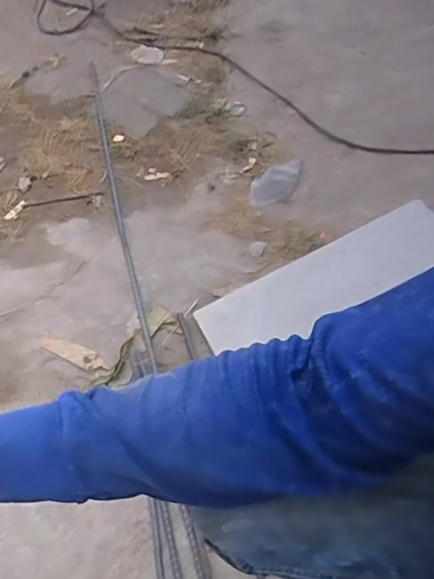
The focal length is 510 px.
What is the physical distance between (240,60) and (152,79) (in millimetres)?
217

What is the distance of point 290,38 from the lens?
1.248 meters

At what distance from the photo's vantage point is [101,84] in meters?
1.205

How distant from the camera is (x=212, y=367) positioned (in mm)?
351

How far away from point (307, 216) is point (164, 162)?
1.112 ft

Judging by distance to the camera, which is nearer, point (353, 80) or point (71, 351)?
point (71, 351)

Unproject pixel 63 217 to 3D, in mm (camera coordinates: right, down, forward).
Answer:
(-315, -149, 1038)

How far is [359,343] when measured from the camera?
31.9 cm

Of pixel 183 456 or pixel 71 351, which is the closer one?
pixel 183 456

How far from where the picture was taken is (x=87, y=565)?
751mm

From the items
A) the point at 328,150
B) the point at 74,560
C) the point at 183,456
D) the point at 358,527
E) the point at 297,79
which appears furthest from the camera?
the point at 297,79

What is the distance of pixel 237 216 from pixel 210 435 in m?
0.729

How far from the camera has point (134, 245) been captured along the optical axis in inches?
38.25

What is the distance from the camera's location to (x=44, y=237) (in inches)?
39.68

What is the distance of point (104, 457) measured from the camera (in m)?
0.325

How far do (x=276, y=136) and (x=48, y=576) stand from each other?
91.2 cm

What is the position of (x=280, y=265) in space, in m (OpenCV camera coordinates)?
(0.115, -0.044, 0.939)

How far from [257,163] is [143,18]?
1.987ft

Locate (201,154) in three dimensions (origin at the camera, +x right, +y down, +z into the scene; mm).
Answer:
(-35, -296, 1115)

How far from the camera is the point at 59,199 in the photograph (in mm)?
1068

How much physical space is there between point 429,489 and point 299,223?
637mm

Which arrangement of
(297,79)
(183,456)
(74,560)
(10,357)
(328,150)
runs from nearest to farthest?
(183,456), (74,560), (10,357), (328,150), (297,79)

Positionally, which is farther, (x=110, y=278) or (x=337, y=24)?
(x=337, y=24)
